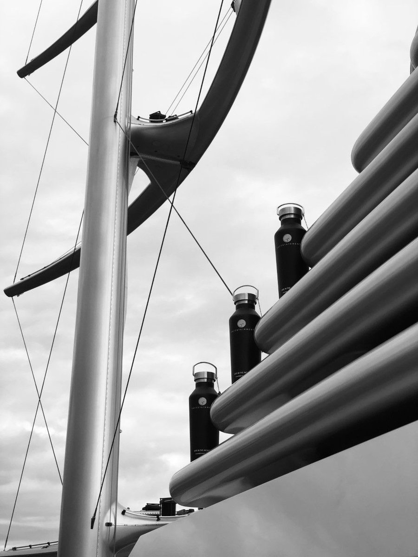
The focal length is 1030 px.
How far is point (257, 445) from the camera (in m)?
2.023
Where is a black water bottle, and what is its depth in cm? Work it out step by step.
Position in the image: (202, 412)
Endpoints: (198, 457), (204, 361)
Span in pixels = sqrt((204 - 198)**2 + (457 - 361)**2) = 96 px
Real span ~ 25.0 cm
Distance = focal length * real span / span in pixels = 1030 * 25.0 / 96 = 268.2 cm
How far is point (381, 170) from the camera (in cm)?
202.4
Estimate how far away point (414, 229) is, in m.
1.947
